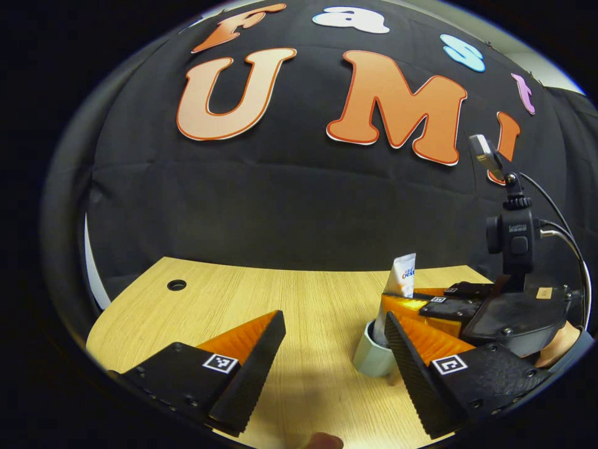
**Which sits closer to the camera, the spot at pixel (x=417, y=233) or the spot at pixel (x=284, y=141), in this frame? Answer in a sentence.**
The spot at pixel (x=284, y=141) is closer.

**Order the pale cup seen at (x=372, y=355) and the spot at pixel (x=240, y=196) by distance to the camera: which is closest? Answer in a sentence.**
The closer one is the pale cup seen at (x=372, y=355).

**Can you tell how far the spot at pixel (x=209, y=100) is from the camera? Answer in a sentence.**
The spot at pixel (x=209, y=100) sits about 39.0 cm away.

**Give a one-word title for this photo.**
Robotics

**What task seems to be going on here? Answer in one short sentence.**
Grippers seem to be handling a white tube at a pale cup on the table.

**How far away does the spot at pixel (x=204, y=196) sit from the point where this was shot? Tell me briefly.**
Looks like 47.1 cm.

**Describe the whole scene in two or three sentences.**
A wide fisheye view shows a light wooden table in front of a black cloth backdrop decorated with large colourful letters. Black and orange gripper fingers reach in from the bottom, and a second gripper with a camera mounted on it comes in from the right. A pale cup with a white tube standing at it is on the table between them.

